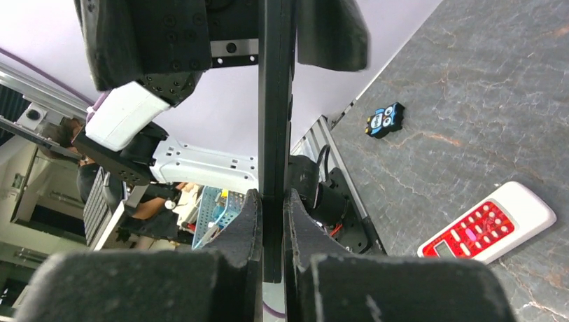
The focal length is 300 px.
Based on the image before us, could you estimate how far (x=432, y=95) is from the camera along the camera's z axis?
48.6 cm

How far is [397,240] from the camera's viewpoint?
1.369 feet

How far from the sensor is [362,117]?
623mm

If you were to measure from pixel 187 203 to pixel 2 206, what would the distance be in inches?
177.98

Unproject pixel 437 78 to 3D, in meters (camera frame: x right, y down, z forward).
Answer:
(0.247, -0.135, 0.493)

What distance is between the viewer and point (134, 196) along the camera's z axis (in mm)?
834

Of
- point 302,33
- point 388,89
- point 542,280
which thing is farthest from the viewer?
point 388,89

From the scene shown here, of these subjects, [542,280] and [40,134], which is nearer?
[542,280]

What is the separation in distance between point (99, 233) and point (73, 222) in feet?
15.49

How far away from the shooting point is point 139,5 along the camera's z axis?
0.487 feet

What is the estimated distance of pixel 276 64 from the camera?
0.342 ft

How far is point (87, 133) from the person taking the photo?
421 mm

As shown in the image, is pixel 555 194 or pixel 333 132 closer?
pixel 555 194

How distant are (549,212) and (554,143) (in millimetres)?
80

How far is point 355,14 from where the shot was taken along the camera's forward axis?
114 millimetres

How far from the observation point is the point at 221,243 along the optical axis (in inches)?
3.23

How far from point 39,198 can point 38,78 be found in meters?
4.87

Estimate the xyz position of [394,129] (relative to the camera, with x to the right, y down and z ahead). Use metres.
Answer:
(0.186, -0.054, 0.516)

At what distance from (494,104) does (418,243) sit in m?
0.20

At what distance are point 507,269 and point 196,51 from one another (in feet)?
1.11

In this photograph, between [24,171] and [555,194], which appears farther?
[24,171]

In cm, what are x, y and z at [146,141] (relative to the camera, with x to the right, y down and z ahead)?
(-21.6, -3.1, 46.9)

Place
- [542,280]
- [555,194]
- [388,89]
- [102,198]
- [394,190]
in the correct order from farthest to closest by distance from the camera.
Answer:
[102,198]
[388,89]
[394,190]
[555,194]
[542,280]
